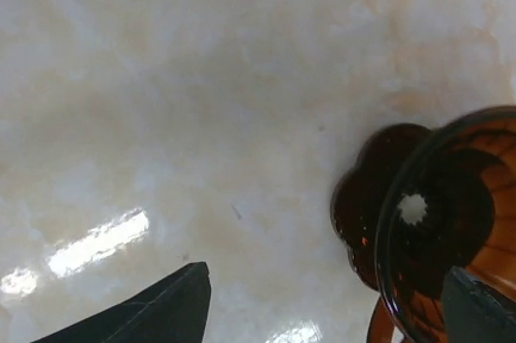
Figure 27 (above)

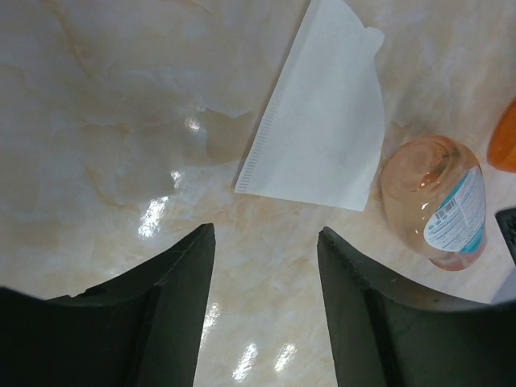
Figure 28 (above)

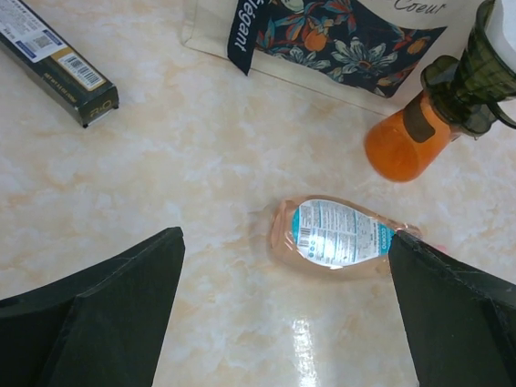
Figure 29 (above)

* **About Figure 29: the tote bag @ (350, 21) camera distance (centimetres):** 38
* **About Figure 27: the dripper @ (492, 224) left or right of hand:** right
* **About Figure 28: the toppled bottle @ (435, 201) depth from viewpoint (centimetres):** 22
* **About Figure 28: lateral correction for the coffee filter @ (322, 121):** right
